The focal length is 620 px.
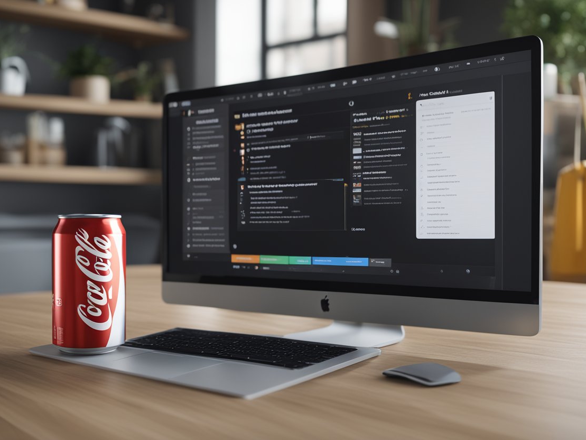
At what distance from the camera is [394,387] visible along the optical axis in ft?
2.16

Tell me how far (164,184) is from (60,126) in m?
2.89

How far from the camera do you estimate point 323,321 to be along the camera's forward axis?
1129mm

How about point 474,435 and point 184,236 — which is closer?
point 474,435

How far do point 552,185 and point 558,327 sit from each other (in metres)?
2.13

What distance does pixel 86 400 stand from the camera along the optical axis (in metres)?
0.63

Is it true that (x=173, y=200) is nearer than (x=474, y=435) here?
No

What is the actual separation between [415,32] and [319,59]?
0.88 m

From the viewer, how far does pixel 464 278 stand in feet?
2.62

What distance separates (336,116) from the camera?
925 millimetres

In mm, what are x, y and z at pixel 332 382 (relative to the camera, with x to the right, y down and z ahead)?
(44, 179, 680)

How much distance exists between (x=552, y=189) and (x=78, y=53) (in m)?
2.82

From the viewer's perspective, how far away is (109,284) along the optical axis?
2.48 feet

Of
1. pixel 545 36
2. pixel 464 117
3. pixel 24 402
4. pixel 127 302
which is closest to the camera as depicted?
pixel 24 402

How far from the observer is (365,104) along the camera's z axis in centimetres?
90

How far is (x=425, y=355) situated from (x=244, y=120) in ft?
1.55

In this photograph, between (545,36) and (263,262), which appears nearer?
(263,262)

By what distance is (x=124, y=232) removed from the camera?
2.57 feet

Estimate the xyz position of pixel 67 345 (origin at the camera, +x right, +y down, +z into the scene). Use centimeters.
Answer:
(-28, 15, 77)

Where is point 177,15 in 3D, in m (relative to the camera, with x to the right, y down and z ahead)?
(-0.79, -1.40, 4.24)

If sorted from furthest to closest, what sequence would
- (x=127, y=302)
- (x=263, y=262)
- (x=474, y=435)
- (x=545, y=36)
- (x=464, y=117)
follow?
(x=545, y=36) → (x=127, y=302) → (x=263, y=262) → (x=464, y=117) → (x=474, y=435)

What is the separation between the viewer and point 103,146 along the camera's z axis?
3.96 m

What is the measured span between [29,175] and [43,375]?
10.2ft
